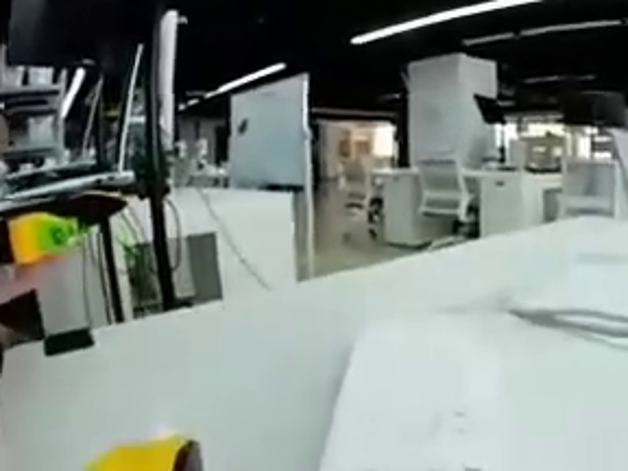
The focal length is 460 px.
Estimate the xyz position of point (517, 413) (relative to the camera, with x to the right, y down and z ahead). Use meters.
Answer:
(0.113, 0.104, 0.231)

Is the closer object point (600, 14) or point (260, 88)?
point (260, 88)

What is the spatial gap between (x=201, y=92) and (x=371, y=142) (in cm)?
220.5

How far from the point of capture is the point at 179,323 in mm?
432

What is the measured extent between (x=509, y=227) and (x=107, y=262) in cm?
307.4

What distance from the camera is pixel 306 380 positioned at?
0.994 feet

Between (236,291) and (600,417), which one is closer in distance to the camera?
(600,417)

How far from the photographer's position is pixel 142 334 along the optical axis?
15.90 inches

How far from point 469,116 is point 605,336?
494.2cm

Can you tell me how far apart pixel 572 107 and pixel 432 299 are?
4275 millimetres

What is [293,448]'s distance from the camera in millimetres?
225

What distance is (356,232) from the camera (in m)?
5.25

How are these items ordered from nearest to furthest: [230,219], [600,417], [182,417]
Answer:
[600,417], [182,417], [230,219]

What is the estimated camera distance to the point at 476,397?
191 millimetres

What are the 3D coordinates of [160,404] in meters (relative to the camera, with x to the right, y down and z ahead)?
(-0.106, 0.107, 0.276)

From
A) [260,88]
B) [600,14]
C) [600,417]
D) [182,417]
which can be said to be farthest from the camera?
[600,14]

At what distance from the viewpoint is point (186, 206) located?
6.622 ft

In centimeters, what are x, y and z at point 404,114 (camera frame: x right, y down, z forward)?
(104.3, -145.4, 528.0)

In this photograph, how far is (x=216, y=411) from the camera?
0.882ft

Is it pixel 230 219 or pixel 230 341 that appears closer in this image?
pixel 230 341

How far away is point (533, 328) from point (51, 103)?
502.3cm

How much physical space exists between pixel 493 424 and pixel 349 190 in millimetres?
5127

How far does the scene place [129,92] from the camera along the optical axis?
2.643 ft
